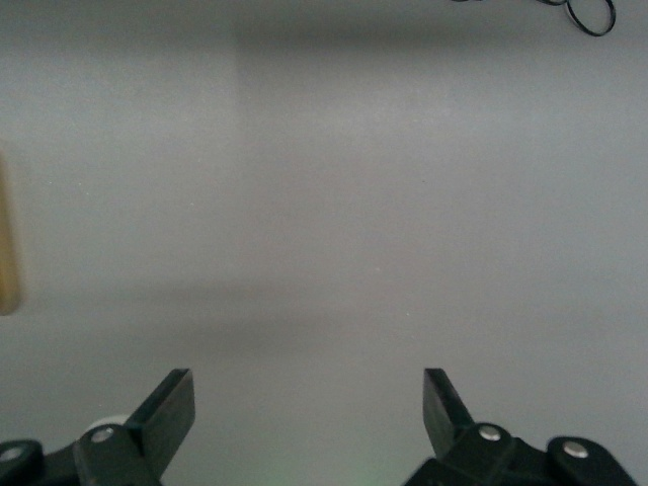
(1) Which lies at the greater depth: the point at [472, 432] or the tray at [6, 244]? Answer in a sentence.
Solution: Between the point at [472, 432] and the tray at [6, 244], the one lying at greater depth is the tray at [6, 244].
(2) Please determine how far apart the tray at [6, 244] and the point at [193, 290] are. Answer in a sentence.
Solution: A string stretched from the tray at [6, 244] to the point at [193, 290] would measure 28.7 cm.
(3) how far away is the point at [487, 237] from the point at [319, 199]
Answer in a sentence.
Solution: The straight-line distance between the point at [319, 199] and the point at [487, 237] is 25.9 cm.
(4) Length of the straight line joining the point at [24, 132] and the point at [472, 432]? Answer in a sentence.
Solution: In the real scene, the point at [24, 132] and the point at [472, 432] are separated by 68.3 cm, point to point.
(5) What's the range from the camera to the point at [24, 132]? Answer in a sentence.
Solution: Relative to the camera, the point at [24, 132] sits at a depth of 55.4 cm.
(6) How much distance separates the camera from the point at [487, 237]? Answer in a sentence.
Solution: The point at [487, 237] appears at a camera distance of 58.8 cm.
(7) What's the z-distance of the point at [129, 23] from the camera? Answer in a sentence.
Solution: Along the camera's viewing axis, the point at [129, 23] is 52.9 cm out.
